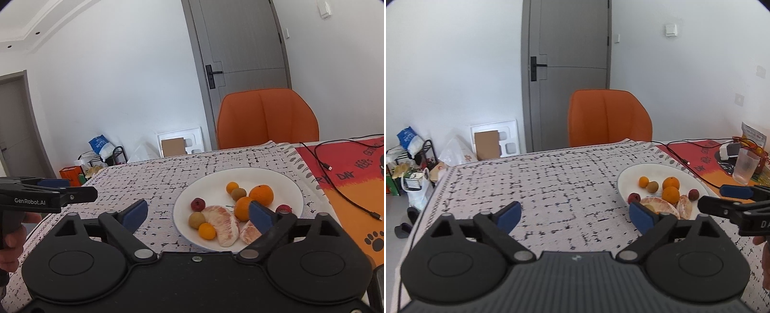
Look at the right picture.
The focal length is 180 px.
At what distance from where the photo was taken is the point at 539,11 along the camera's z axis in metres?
1.182

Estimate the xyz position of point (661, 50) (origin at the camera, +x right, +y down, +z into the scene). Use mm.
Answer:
(591, -765, 969)

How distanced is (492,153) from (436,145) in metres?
0.640

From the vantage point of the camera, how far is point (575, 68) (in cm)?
155.7

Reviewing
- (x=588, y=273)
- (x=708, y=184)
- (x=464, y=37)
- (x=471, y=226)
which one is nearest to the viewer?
(x=588, y=273)

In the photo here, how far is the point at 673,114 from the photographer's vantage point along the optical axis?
1035mm

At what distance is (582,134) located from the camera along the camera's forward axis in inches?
29.74

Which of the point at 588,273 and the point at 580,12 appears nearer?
the point at 588,273

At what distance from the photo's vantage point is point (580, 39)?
1430mm

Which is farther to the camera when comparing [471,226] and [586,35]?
[586,35]

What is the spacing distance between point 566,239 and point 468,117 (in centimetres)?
162.4

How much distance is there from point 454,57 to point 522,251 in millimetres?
1795

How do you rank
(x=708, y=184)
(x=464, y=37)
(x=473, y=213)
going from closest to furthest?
1. (x=473, y=213)
2. (x=708, y=184)
3. (x=464, y=37)

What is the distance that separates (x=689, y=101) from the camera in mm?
880

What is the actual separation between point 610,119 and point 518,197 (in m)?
0.665

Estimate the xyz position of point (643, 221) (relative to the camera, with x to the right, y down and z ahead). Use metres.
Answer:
(0.044, 0.040, 0.108)

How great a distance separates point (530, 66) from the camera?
141.8 centimetres

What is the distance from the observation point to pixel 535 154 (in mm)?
525

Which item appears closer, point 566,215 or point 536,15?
point 566,215

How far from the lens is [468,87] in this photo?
4.297 ft

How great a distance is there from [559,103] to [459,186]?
1438 mm

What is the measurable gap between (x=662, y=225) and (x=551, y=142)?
1765 millimetres

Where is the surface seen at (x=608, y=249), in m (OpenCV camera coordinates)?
(0.050, 0.135, 0.248)
